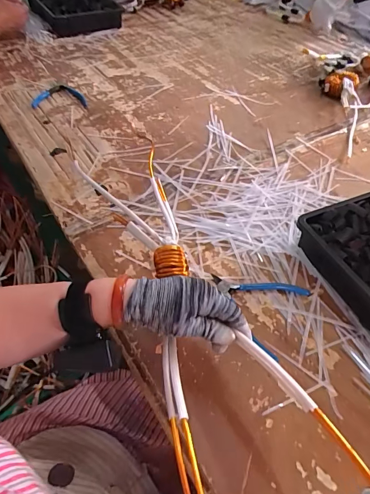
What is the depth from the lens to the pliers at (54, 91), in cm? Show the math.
Edge pixels: (31, 103), (87, 102)
Actual size across the view ≈ 13.7 cm
Size in the image = sqrt((87 - 31)^2 + (103 - 102)^2) = 56 px
Focal length ≈ 350 px
Depth = focal length * actual size / size in the image = 350 * 13.7 / 56 = 85.6 cm
